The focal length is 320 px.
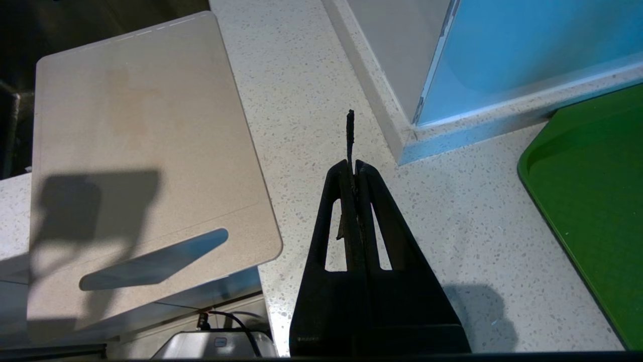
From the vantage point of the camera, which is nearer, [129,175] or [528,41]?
[528,41]

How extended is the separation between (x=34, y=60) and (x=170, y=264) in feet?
2.147

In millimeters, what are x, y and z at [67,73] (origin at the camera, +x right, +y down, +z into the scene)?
(-355, -152, 448)

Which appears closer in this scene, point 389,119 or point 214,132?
point 389,119

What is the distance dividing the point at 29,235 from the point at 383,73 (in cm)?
43.1

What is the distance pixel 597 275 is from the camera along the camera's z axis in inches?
11.83

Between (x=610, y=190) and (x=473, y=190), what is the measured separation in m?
0.141

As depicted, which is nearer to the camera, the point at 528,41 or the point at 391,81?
the point at 528,41

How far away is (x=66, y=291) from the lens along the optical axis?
0.327m

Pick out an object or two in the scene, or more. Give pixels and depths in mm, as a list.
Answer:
- speckled white table (451, 236): 329 mm

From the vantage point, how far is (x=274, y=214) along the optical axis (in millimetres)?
351

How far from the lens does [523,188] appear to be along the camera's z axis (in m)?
0.345

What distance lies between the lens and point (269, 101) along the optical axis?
0.414m

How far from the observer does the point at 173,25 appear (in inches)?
18.69

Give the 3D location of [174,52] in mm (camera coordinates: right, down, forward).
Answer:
(-207, -182, 453)

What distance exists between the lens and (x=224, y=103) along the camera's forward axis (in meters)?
0.413

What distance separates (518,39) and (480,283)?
8.64 inches

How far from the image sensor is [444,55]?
246mm
